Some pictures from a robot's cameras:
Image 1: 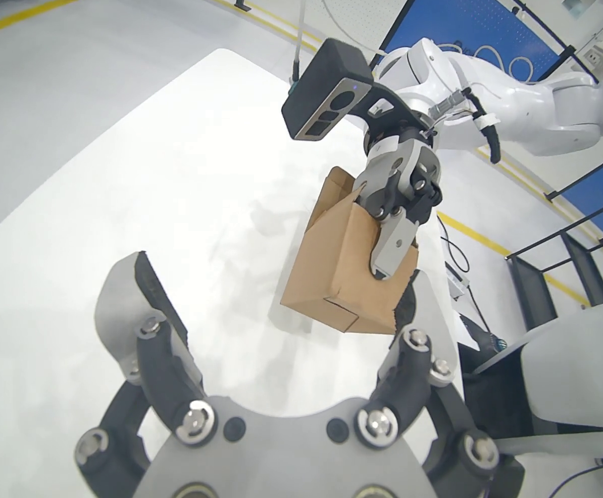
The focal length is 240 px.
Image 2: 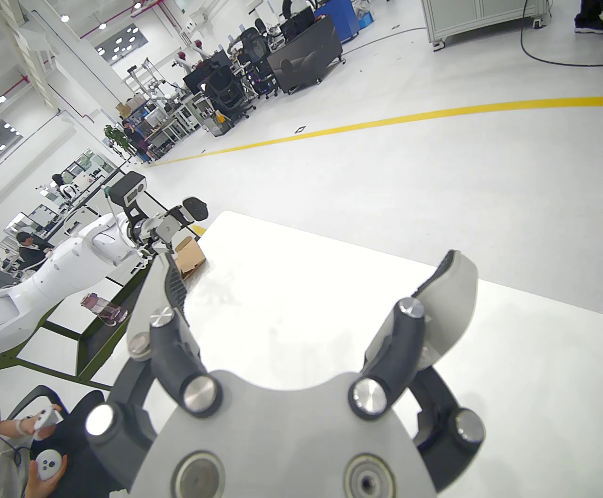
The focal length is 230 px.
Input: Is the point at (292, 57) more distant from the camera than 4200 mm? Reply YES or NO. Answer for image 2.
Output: NO.
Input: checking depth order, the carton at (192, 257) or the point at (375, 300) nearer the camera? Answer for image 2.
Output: The point at (375, 300).
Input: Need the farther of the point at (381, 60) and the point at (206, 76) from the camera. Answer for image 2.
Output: The point at (206, 76).
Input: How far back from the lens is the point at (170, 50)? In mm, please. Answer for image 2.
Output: 5903 mm.
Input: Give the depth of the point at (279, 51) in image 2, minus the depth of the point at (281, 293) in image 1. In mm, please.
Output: 2615 mm.
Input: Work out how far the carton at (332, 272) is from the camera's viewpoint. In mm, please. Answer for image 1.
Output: 169 mm.
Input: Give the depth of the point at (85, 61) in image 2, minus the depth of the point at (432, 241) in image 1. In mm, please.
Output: 3476 mm.
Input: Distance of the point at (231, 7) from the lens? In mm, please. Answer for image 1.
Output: 2281 mm.
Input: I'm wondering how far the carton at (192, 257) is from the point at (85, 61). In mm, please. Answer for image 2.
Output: 6154 mm.
